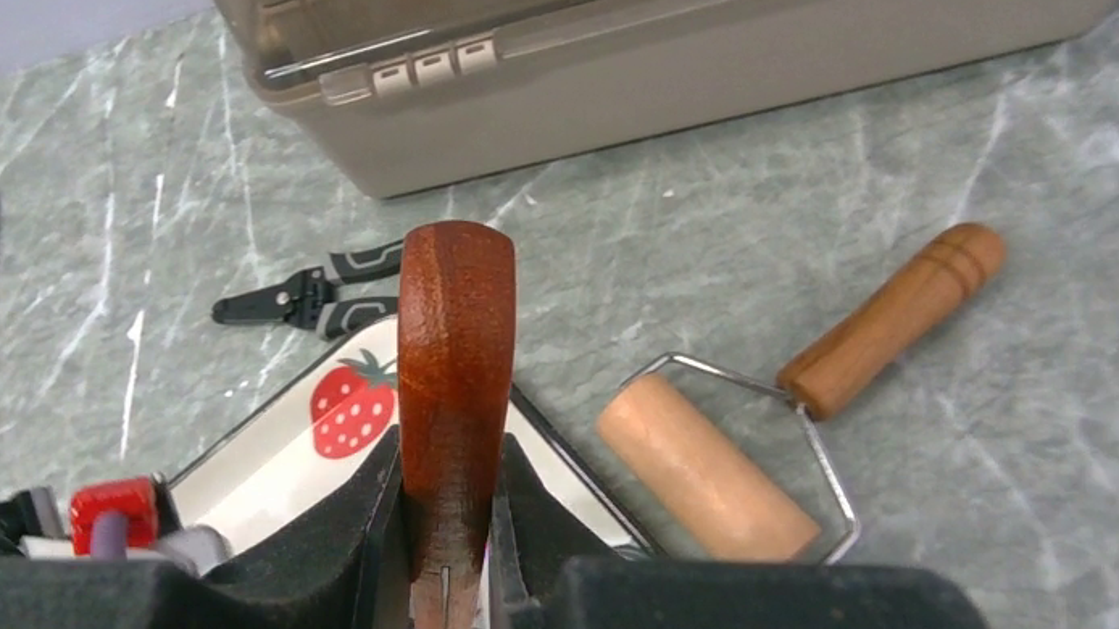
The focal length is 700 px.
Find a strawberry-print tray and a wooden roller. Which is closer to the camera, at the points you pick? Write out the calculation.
Strawberry-print tray: at (297, 447), depth ≈ 37.7 cm
Wooden roller: at (956, 262), depth ≈ 29.9 cm
Compare the depths: 29.9 < 37.7
Closer to the camera: wooden roller
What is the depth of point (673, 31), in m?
0.308
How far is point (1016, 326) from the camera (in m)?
0.310
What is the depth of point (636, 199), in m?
0.386
